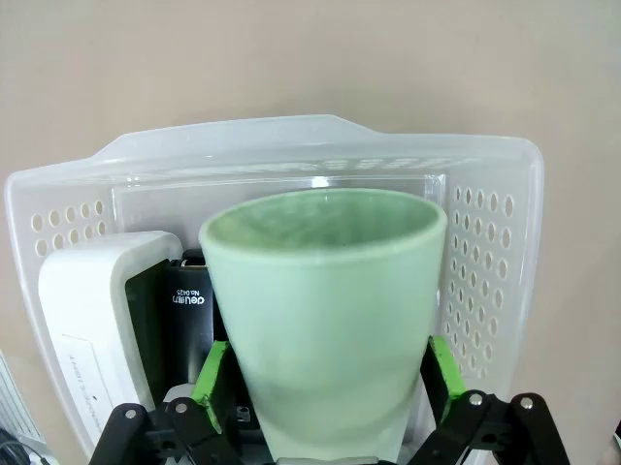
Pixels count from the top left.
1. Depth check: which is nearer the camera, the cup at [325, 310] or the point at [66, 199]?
The nearer one is the cup at [325, 310].
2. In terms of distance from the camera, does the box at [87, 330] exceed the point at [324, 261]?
Yes.
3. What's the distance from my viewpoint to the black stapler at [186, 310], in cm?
It's about 15.3 centimetres away.
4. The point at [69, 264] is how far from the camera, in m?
Looks like 0.128 metres.
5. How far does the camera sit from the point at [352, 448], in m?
0.119 metres from the camera.
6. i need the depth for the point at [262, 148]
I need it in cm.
Looks like 10.4 centimetres.
